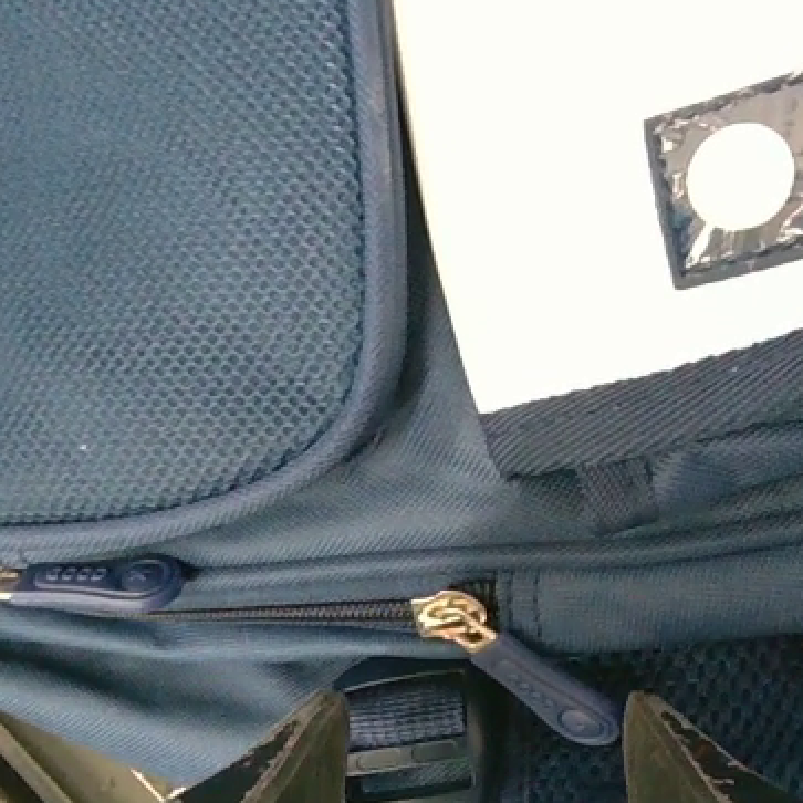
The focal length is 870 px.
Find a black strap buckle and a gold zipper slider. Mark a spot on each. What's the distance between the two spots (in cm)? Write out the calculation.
Black strap buckle: pixel (421, 759), depth ≈ 16.9 cm
Gold zipper slider: pixel (454, 616), depth ≈ 16.1 cm
Gap across the image ≈ 3.0 cm
Depth gap = 16.9 − 16.1 = 0.8 cm
Total distance = √(gap across the image² + depth gap²) = √(3.0² + 0.8²) = 3.1 cm
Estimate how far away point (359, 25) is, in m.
0.127
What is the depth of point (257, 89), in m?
0.133
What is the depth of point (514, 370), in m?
0.136
